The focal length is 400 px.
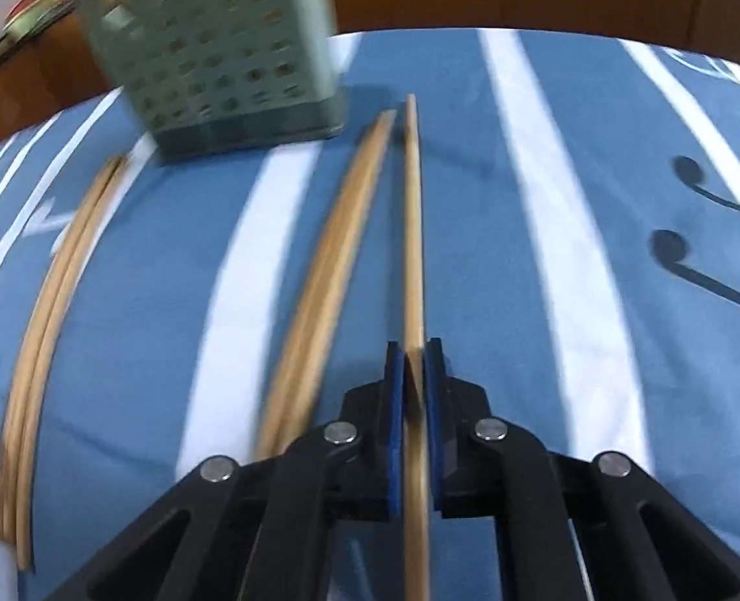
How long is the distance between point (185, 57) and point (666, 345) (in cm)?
25.4

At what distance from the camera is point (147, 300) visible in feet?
0.549

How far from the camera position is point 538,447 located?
0.238 ft

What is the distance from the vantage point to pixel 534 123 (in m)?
0.191

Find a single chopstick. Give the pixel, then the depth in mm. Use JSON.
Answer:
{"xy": [413, 223], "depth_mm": 160}

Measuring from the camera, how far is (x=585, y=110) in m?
0.194

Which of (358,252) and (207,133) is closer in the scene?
(358,252)

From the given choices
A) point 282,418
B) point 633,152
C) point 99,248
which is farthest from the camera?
point 99,248

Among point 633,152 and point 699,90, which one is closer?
point 633,152

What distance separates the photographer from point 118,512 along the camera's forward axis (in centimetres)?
11.6

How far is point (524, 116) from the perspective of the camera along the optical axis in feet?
0.644

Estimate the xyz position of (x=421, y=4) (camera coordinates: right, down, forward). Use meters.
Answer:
(0.143, -0.945, 1.020)

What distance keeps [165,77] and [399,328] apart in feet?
0.592

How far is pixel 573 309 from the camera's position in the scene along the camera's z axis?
132 mm

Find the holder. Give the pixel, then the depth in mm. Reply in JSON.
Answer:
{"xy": [218, 46], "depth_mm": 158}

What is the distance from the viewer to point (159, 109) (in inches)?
7.52

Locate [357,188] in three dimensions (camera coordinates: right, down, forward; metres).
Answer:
(-0.006, -0.050, 0.174)

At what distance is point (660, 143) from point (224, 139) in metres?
0.257

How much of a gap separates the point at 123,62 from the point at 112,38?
0.017 meters
